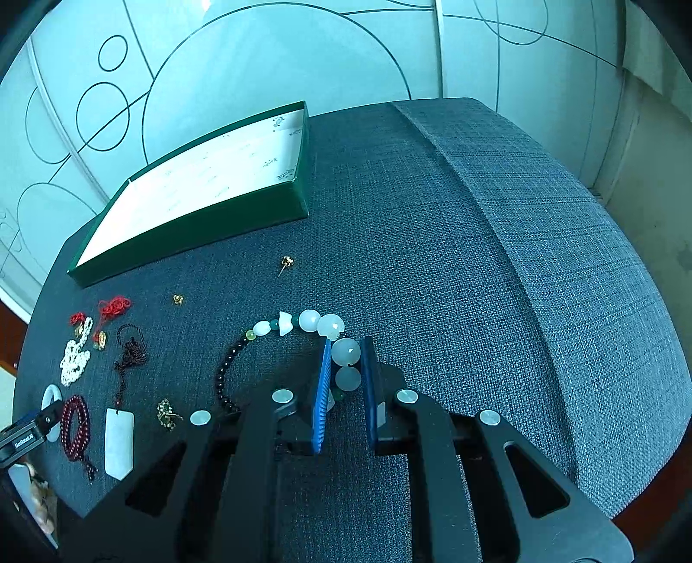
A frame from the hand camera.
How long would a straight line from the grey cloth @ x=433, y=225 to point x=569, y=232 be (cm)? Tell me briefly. Around 11.3 cm.
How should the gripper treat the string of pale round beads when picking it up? Grip gently and lift slowly
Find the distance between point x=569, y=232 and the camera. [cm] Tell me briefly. Approximately 14.6 cm.
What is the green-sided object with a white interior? An open box or tray
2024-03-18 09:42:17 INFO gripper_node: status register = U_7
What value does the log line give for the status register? The log line gives the status register as U_7.
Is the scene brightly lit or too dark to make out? Brightly lit
